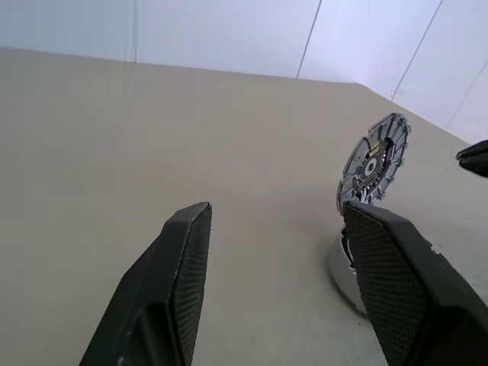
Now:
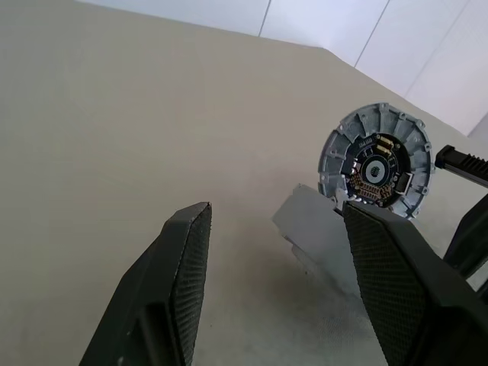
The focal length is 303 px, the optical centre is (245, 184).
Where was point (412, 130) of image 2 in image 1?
moved
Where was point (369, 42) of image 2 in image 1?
[405, 74]
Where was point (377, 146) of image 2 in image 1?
moved
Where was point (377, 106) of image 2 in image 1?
moved
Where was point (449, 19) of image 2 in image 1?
out of view
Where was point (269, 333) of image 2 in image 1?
out of view
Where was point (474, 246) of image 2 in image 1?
out of view
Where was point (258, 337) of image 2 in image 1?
out of view
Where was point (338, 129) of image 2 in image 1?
moved
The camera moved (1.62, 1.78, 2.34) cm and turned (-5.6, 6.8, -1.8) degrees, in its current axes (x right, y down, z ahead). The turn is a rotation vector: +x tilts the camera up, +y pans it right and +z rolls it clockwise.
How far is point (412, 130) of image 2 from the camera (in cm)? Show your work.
In image 1: it moved, so can't triangulate
Estimated depth ~ 17.0 cm
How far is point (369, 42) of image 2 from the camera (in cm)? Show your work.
In image 1: (405, 74)
Lens distortion: small
Without the rotation = (405, 74) rotated by (5.6, -6.8, 1.8) degrees = (370, 51)
Shift in y = 51 - 42 = 9 px, too small to triangulate
Estimated depth ~ 88.9 cm
